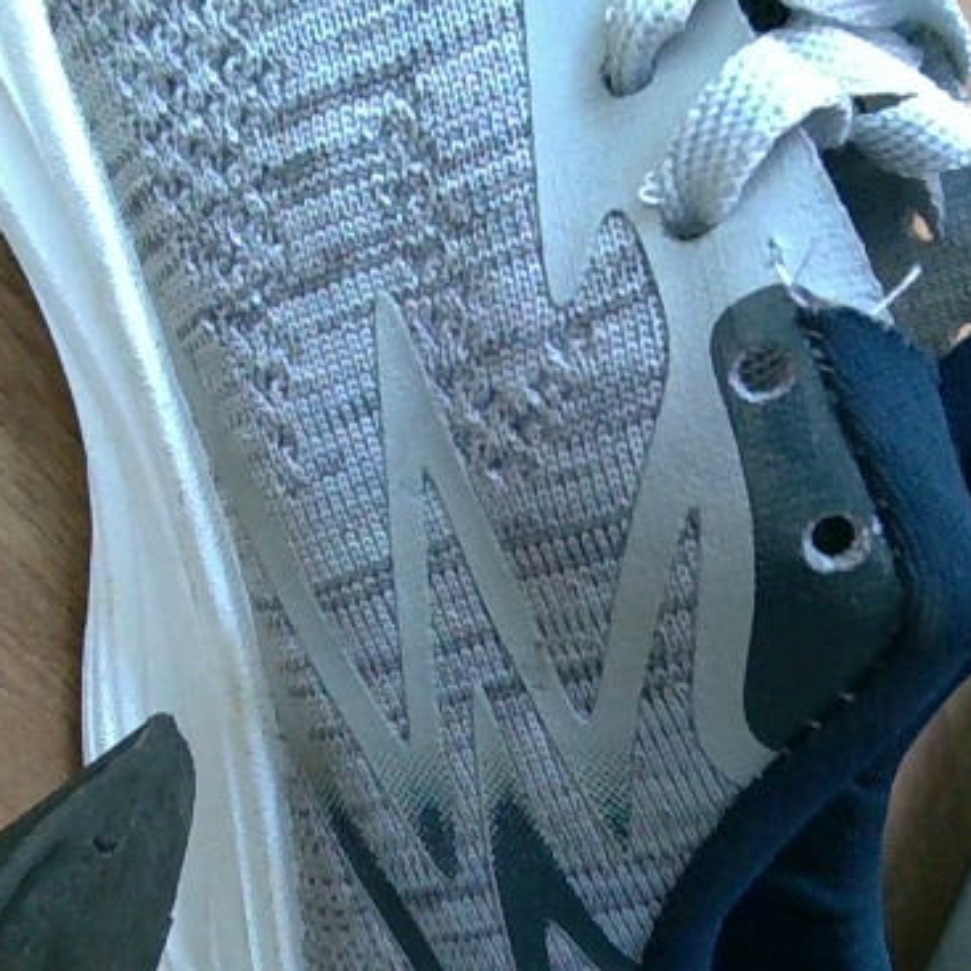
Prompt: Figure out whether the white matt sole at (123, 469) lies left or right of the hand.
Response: left

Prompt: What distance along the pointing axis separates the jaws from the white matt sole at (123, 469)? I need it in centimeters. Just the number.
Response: 4.0

